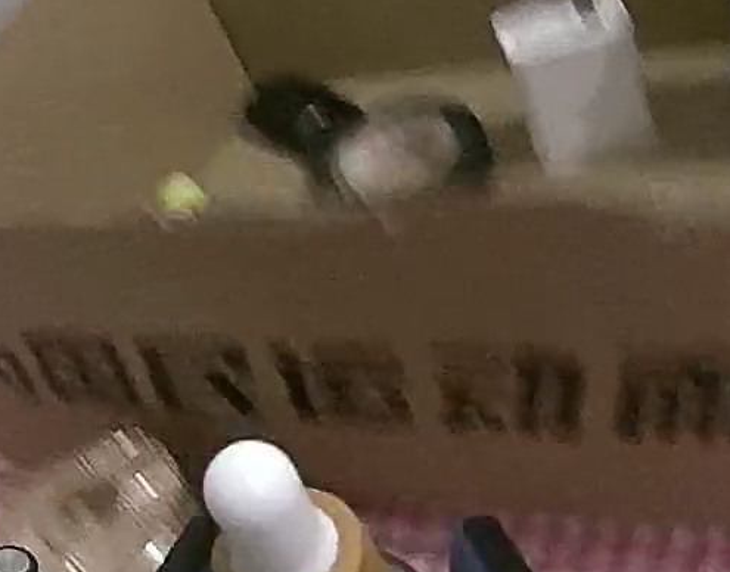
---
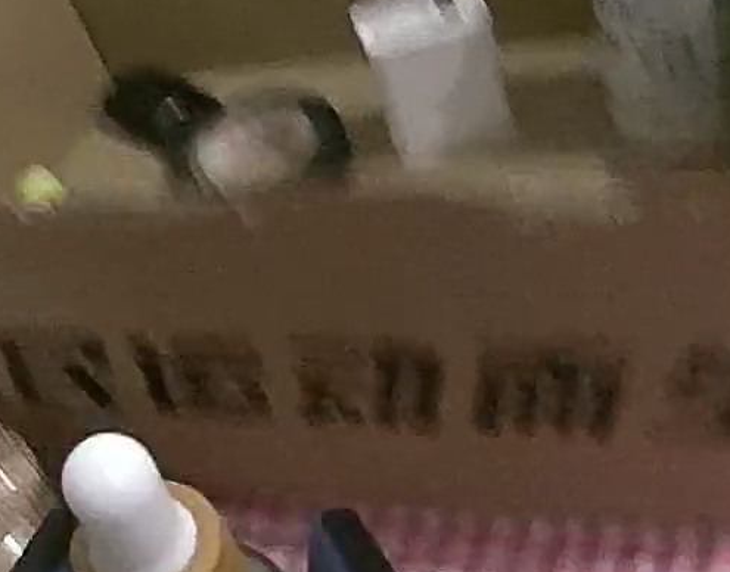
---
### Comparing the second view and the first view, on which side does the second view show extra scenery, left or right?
right

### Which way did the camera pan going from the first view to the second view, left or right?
right

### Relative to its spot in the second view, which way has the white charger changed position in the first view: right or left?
right

